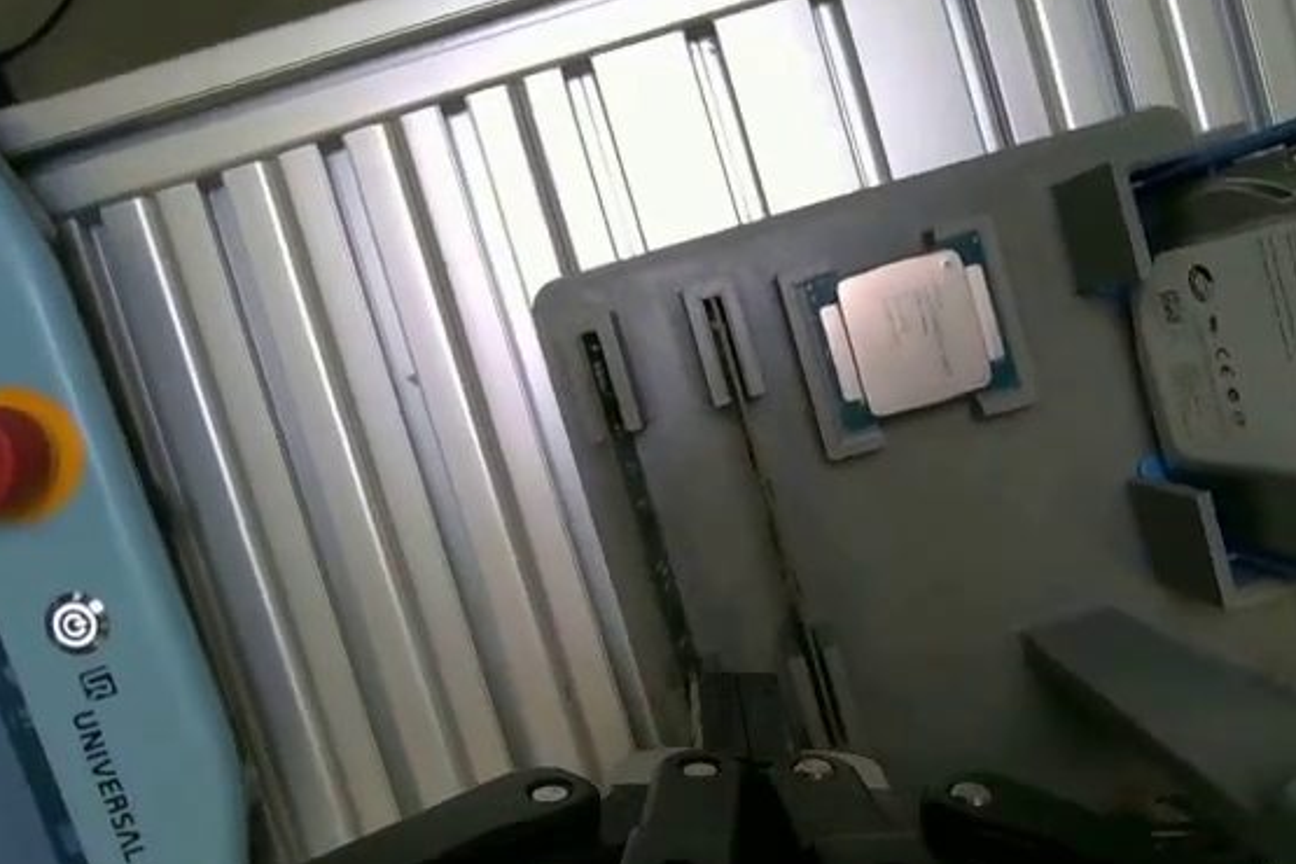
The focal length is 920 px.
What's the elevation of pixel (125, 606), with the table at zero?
Approx. 40 mm.

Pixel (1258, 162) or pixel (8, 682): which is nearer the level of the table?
Pixel (8, 682).

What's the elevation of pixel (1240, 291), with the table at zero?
Approx. 67 mm.

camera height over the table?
Approx. 287 mm.

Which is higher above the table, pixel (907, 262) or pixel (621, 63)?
Pixel (907, 262).

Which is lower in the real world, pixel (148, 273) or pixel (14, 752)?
Pixel (148, 273).

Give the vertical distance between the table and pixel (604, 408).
Approx. 27 mm.

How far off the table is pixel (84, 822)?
Approx. 39 mm.

